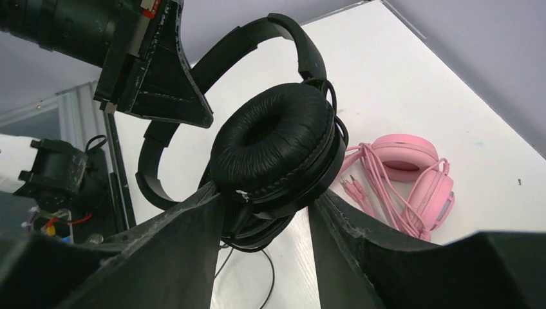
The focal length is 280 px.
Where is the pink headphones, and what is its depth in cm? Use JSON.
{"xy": [398, 159], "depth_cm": 40.9}
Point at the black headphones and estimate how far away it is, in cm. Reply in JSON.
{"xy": [277, 154], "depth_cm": 11.3}
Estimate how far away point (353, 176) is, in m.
0.49
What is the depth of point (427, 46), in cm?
62.9
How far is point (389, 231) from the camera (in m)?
0.08
